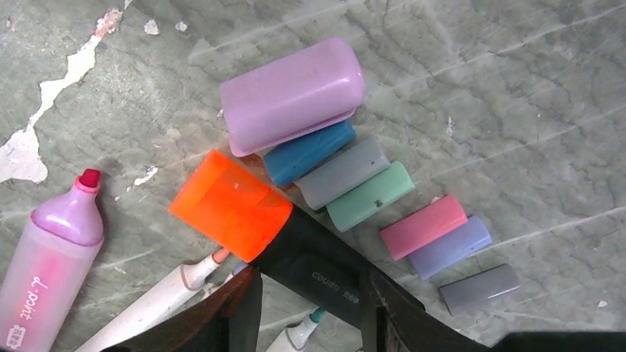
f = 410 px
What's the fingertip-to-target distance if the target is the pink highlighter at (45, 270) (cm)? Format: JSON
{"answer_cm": 9.1}
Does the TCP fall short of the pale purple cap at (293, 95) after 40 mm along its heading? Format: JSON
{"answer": false}
